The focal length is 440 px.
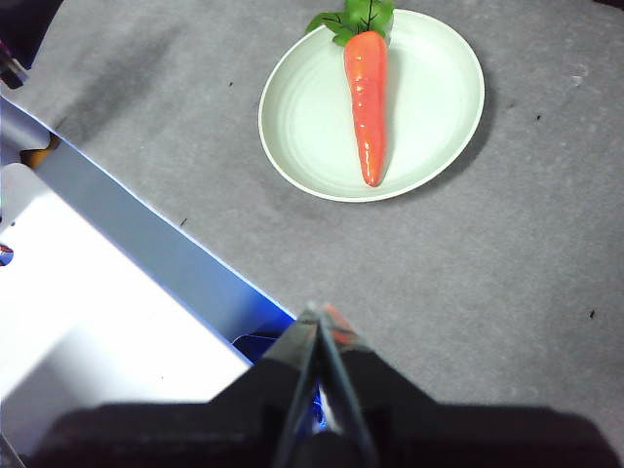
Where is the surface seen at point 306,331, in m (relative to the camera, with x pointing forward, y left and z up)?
(0.111, 0.003, -0.025)

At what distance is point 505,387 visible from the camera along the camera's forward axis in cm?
30.9

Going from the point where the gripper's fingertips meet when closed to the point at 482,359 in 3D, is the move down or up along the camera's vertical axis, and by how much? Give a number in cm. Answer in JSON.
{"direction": "down", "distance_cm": 6.6}

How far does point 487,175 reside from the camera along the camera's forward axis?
364mm

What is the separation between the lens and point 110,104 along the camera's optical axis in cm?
49.6

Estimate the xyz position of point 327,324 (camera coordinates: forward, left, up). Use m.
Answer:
(0.117, -0.002, -0.024)

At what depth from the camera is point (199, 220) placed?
41.7cm

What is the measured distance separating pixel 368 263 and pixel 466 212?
0.09 meters

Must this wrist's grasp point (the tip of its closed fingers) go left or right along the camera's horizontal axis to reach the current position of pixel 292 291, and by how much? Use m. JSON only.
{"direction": "left", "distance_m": 0.023}

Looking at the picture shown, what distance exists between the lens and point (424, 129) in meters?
0.39

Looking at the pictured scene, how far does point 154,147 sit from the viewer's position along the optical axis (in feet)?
1.51

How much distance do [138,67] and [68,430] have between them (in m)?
0.53

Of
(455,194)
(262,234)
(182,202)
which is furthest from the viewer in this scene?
(182,202)

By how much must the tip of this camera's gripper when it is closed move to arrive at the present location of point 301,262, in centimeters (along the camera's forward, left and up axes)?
(24.5, 1.6, 0.0)

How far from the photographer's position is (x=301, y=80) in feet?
1.45

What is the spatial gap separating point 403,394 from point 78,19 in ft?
2.15

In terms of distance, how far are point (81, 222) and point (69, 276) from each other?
58 mm

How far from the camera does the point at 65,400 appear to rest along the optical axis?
0.39 metres

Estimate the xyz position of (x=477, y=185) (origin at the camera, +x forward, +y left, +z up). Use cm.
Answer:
(36.3, -13.0, 3.9)

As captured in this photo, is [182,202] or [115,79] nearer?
[182,202]

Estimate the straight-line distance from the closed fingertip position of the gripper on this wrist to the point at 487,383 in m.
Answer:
0.23

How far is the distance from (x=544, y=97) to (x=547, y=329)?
0.641 feet

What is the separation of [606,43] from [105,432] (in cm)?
46.2

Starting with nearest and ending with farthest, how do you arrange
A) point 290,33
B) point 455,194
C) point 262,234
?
point 455,194
point 262,234
point 290,33

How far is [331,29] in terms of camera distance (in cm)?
42.2

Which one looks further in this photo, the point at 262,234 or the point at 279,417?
the point at 262,234

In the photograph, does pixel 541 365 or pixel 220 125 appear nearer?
pixel 541 365
